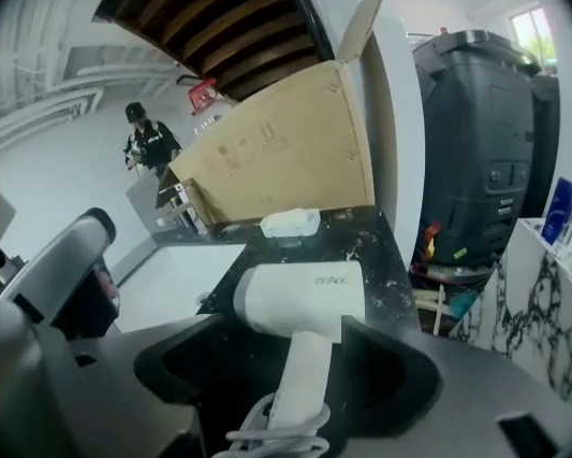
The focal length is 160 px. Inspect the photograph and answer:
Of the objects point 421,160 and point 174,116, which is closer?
point 421,160

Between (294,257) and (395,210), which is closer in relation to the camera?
(294,257)

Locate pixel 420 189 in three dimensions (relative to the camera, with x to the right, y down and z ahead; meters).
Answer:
(0.465, -0.141, 0.470)

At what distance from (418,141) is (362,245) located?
43.4 cm

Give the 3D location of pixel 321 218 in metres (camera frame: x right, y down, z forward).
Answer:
(0.079, -0.023, 0.357)

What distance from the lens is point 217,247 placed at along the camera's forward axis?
0.40m

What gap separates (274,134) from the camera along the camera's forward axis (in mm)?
300

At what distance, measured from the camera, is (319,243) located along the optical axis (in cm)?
28.6

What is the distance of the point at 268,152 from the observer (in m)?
0.33

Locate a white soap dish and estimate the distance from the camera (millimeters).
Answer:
[289,222], 331 millimeters

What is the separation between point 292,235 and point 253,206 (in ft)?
0.56

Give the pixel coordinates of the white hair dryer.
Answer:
[301,297]

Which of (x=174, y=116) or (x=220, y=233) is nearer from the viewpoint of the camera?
(x=220, y=233)

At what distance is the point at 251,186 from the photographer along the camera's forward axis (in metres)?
0.40

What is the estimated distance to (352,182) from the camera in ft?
1.07

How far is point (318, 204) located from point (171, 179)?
0.49 m

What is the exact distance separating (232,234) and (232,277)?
185mm

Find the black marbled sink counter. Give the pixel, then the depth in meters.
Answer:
(376,248), 0.233 meters

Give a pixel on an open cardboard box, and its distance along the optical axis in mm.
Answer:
(280, 157), 330 mm

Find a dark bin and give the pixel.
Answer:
[483, 168]

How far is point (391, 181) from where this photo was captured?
0.55m

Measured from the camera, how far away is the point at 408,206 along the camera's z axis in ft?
1.70
